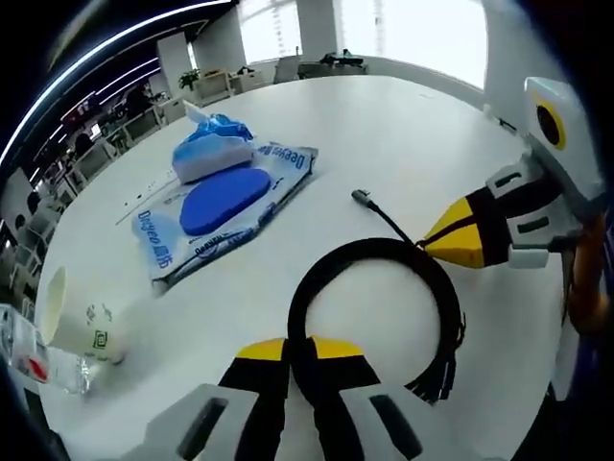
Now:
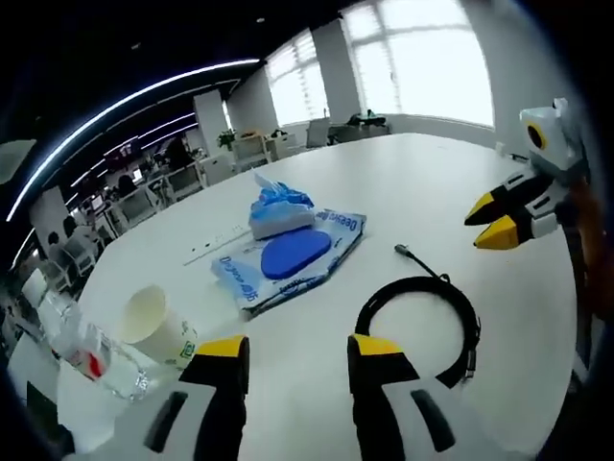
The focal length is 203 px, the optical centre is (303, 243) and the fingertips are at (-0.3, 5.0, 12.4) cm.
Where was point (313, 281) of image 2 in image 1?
[237, 238]
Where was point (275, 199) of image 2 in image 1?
[204, 132]
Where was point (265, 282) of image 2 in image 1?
[182, 242]
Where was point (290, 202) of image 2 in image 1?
[221, 134]
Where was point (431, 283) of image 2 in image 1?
[401, 251]
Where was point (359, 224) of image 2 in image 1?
[307, 160]
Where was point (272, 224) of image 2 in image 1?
[199, 163]
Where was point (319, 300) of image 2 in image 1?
[246, 262]
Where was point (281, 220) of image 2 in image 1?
[210, 158]
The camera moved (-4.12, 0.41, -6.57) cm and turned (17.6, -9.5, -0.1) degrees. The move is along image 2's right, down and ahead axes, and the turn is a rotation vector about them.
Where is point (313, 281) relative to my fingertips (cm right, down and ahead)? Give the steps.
Match in image 1: (237, 238)
Lens distortion: small
With the camera's turn undone = (237, 238) rotated by (-17.6, 9.5, 0.1) degrees = (271, 301)
Disparity in x = 271 − 313 = -42 px
Pixels from centre = 271 − 303 = -32 px
Depth = (focal length × move right − pixels from centre × move ahead) / disparity = (203 × (-4.12) − (-32) × (-6.57)) / (-42) = (-836.36 − 210.24) / (-42) = -1046.6 / (-42) = 24.9 cm
Right of the camera = (x − centre x) × depth / focal length = (313 − 303) × 24.9 / 203 = 1.2 cm
Down from the camera = (y − centre y) × depth / focal length = (281 − 243) × 24.9 / 203 = 4.7 cm
From the fingertips = (right, down, depth) − fingertips = (1.2, 4.7, 24.9) − (-0.3, 5.0, 12.4) = (1.5, -0.3, 12.5) cm
Is that point where the fingertips would close? no
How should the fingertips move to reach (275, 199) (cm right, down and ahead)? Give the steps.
Match in image 1: (204, 132)
Lens distortion: too large to triangulate
Estimated depth ≈ 32.1 cm
Right of the camera ≈ -4.5 cm
Down from the camera ≈ -7.2 cm
From the fingertips = (right, down, depth) − fingertips = (-4.5, -7.2, 32.1) − (-0.3, 5.0, 12.4) = (-4.2, -12.2, 19.7) cm
Is that point where the fingertips would close? no
